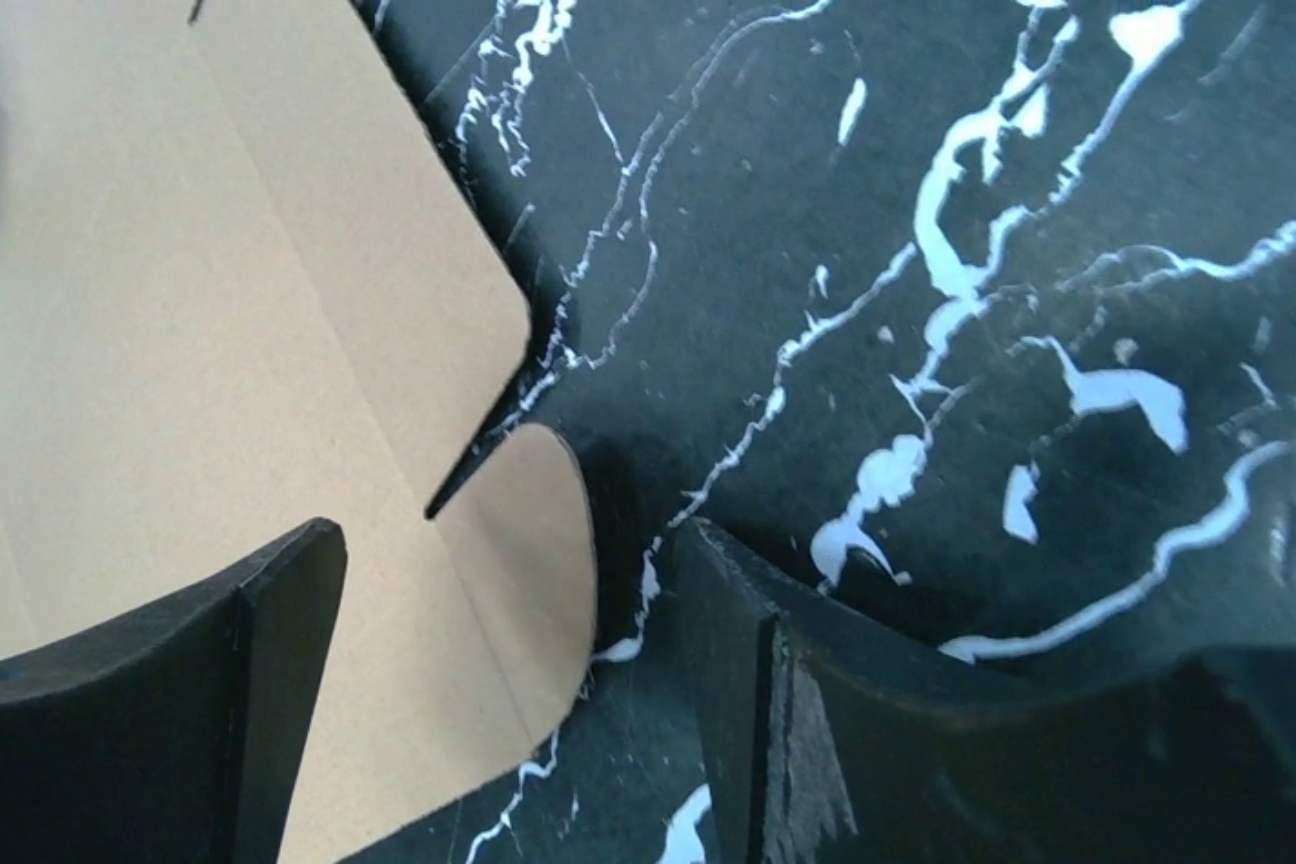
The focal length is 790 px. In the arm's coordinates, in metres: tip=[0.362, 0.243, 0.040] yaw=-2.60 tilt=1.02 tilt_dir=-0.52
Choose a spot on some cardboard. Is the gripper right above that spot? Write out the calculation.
Cardboard: at (188, 313)
Where the gripper would land: (578, 523)
Error right in the picture ~ -0.153 m
Error up in the picture ~ 0.057 m
Picture right, in the arm's axes = (cos(yaw), sin(yaw)) = (cos(-2.60), sin(-2.60)) = (-0.857, -0.516)
Picture up, in the arm's axes = (-sin(yaw), cos(yaw)) = (0.516, -0.857)
Move = error right * picture right + error up * picture up = -0.153 * (-0.857, -0.516) + 0.057 * (0.516, -0.857) = (0.161, 0.030) m
Target = tip + move = (0.362, 0.243) + (0.161, 0.030) = (0.523, 0.273) m
Distance to move = sqrt(0.161**2 + 0.030**2) = 0.164 m
Lined up (within 0.02 m)? 0.164 >= 0.02, so no
